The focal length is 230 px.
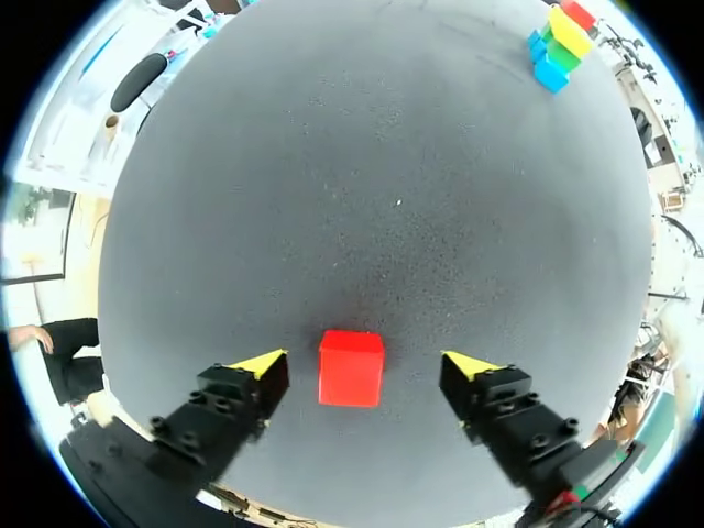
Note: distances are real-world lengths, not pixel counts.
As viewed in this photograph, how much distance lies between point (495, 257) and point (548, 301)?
6.3 cm

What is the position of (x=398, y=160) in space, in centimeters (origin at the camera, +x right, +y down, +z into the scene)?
(2.1, -6.4, 12.4)

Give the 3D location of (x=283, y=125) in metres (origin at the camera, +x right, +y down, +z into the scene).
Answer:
(-0.051, -0.092, 0.121)

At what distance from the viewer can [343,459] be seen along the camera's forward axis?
0.13 m

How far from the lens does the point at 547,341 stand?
13.1 cm

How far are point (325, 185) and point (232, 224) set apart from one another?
61 millimetres

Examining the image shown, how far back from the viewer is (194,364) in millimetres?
126

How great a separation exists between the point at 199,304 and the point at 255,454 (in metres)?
0.13

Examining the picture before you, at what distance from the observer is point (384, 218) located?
0.12 meters

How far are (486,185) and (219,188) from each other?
171mm

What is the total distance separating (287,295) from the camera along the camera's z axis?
0.13 metres

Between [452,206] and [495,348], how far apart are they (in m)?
0.10

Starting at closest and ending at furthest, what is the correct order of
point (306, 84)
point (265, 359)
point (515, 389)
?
point (515, 389), point (265, 359), point (306, 84)

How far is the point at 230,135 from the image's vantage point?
0.12m

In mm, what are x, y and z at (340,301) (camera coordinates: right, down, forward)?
(-12, 18, 127)

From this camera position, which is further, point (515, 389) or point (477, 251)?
point (477, 251)

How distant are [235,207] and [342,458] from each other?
192 mm

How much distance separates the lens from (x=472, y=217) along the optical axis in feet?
0.41

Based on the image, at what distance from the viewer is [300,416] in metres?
0.13

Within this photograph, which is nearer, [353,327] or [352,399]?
[352,399]

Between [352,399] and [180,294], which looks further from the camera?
[180,294]

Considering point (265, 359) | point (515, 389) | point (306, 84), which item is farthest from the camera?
point (306, 84)

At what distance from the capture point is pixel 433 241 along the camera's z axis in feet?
0.41
